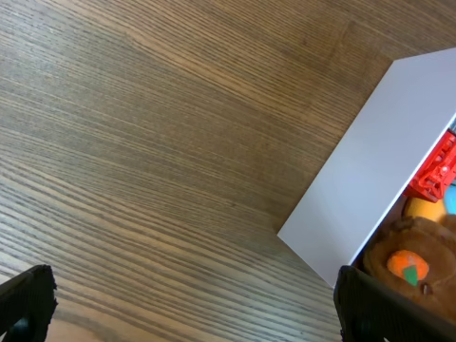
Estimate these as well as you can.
- how much left or right till im lined up with the brown plush toy at (420,259)
Report lengths in cm. Positive means left.
= -15.7
- how much left or right till im lined up with the red plastic toy at (446,161)
Report lengths in cm. Positive means left.
= -18.1
- how far do the fingers have to go forward to get to the brown plush toy at (420,259)
Report lengths in cm.
= 9.4
- So how far away from us is the red plastic toy at (446,161) in this picture, in cm?
= 22.0
